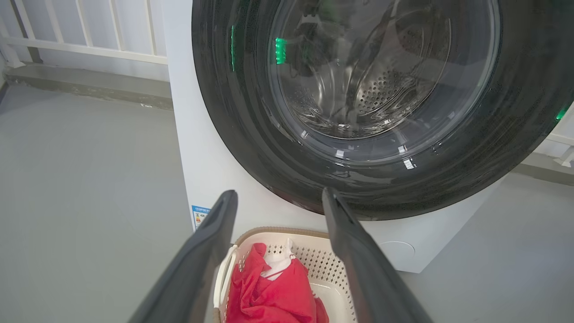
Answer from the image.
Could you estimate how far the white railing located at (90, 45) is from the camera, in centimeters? 99 centimeters.
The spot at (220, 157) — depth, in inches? 15 inches.
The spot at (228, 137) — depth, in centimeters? 34 centimeters.
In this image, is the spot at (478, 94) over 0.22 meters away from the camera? Yes.
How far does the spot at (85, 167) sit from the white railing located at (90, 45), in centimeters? 67 centimeters.
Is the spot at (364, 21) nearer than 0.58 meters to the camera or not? Yes.
